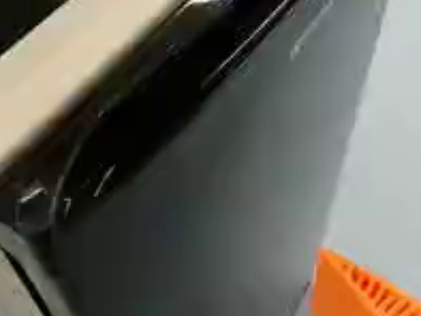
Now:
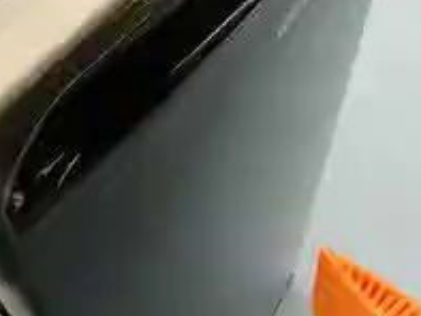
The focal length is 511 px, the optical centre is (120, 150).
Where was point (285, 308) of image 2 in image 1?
[303, 310]
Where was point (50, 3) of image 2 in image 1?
[86, 32]
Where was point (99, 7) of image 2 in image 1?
[130, 36]
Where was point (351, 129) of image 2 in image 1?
[369, 135]
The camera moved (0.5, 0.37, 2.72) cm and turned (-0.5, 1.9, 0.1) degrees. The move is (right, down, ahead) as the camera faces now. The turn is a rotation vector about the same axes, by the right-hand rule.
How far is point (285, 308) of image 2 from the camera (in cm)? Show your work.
Match in image 1: (303, 310)
Lens distortion: small
Without the rotation = (303, 310) rotated by (0.5, -1.9, -0.1) degrees = (284, 303)
Shift in y = 303 - 308 = -5 px, too small to triangulate
Estimated depth ~ 90.8 cm
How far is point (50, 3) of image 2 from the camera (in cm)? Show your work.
Match in image 1: (86, 32)
Lens distortion: small
Without the rotation = (86, 32) rotated by (0.5, -1.9, -0.1) degrees = (69, 27)
Shift in y = 27 - 3 = 24 px
Pixels from centre = 27 - 150 = -123 px
Depth = (focal length * move down - pixels from centre * move ahead) / shift = (511 * 0.37 - (-123) * 2.72) / 24 = (189.07 - (-334.56)) / 24 = 523.63 / 24 = 21.8 cm
